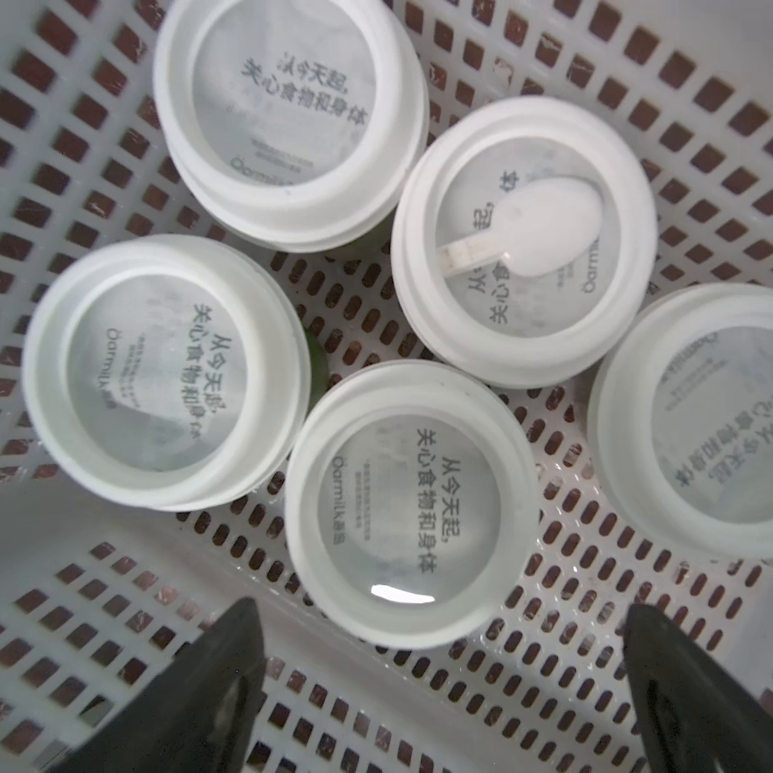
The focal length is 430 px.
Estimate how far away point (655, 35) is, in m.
0.103
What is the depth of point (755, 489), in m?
0.117
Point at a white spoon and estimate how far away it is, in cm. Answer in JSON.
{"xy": [524, 241], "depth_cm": 11.6}
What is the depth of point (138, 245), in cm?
11.0
